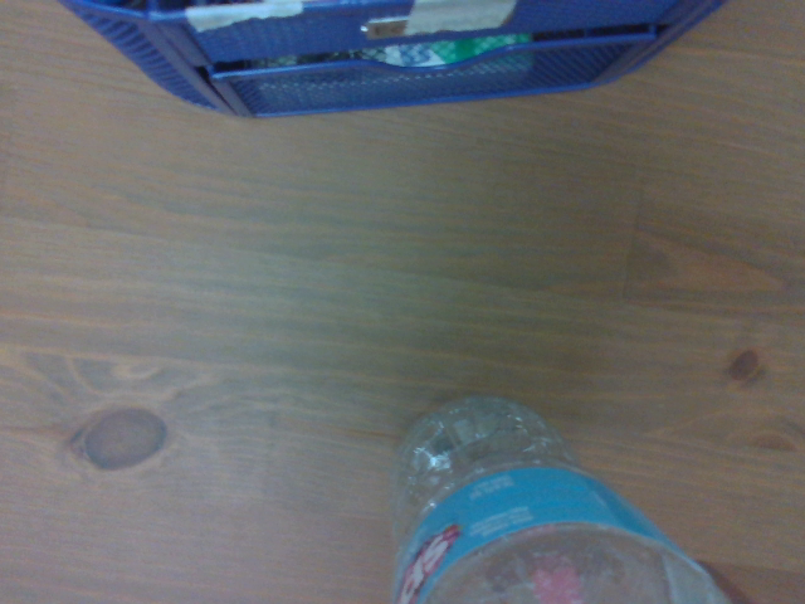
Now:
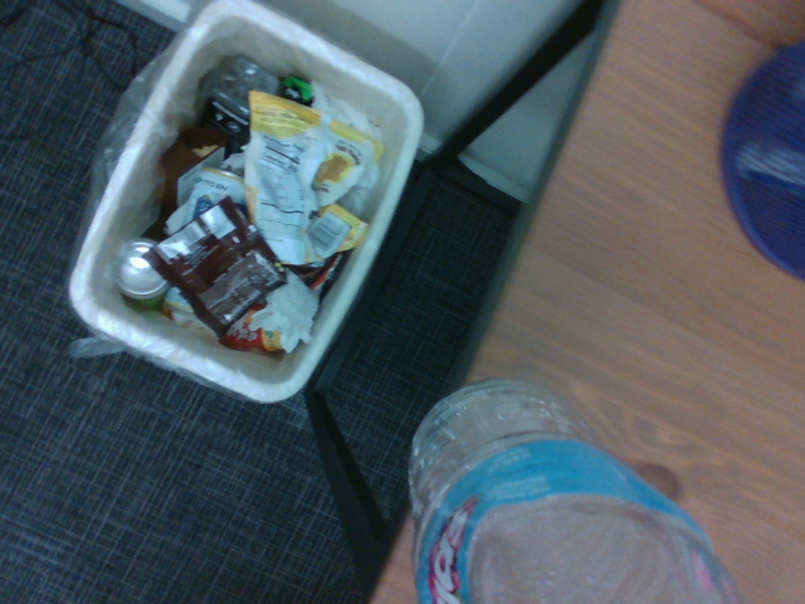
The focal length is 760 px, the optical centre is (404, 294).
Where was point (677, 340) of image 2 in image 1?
[101, 249]
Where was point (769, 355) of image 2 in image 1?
[232, 229]
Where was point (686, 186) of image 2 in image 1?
[43, 53]
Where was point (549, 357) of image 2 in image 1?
out of view
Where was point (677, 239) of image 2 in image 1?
[55, 124]
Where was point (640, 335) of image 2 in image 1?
[50, 258]
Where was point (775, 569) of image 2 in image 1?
[332, 487]
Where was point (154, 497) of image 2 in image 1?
hidden
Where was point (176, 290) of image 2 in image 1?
out of view
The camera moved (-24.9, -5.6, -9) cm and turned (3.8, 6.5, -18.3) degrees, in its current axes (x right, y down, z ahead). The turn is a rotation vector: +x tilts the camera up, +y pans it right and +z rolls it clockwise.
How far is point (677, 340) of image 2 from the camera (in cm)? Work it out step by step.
Same point in image 1: (101, 249)
Lens distortion: small
With the camera's turn undone = (101, 249) rotated by (-3.8, -6.5, 18.3) degrees = (23, 186)
Disparity in x = 23 - 677 = -654 px
Pixels from centre = 23 - 404 = -381 px
Depth = (focal length · move right - pixels from centre · move ahead) / disparity = (760 · (-24.9) - (-381) · (-9)) / (-654) = (-18924 - 3429) / (-654) = -22353 / (-654) = 34.2 cm
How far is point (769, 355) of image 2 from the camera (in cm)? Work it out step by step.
Same point in image 1: (232, 229)
Lens distortion: small
With the camera's turn undone = (232, 229) rotated by (-3.8, -6.5, 18.3) degrees = (164, 212)
Disparity in x = 164 - 769 = -605 px
Pixels from centre = 164 - 404 = -240 px
Depth = (focal length · move right - pixels from centre · move ahead) / disparity = (760 · (-24.9) - (-240) · (-9)) / (-605) = (-18924 - 2160) / (-605) = -21084 / (-605) = 34.8 cm
